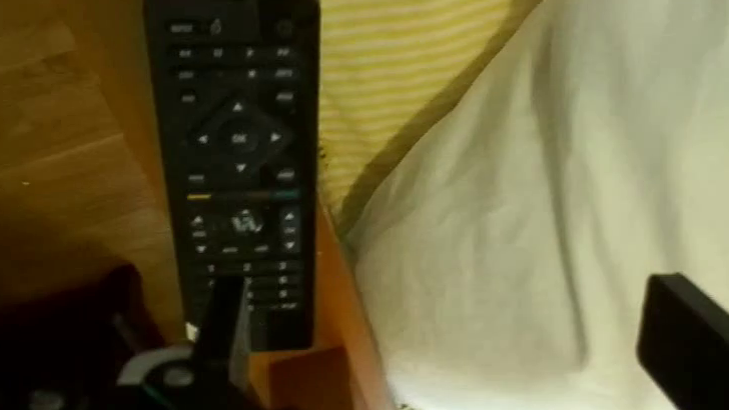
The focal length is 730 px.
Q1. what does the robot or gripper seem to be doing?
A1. probably picking up or placing a remote

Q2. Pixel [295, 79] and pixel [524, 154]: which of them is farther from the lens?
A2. Pixel [524, 154]

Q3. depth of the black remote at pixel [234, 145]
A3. 10.0in

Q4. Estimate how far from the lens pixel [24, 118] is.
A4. 51.6in

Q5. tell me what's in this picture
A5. a black remote is near the gripper over a wooden edge, with yellow striped fabric and a puffy white cloth or pillow to the right and a wooden floor to the left.

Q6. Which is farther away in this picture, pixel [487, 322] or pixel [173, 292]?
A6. Pixel [173, 292]

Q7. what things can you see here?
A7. remote, pillow or white cloth, yellow striped fabric, wooden floor, gripper parts

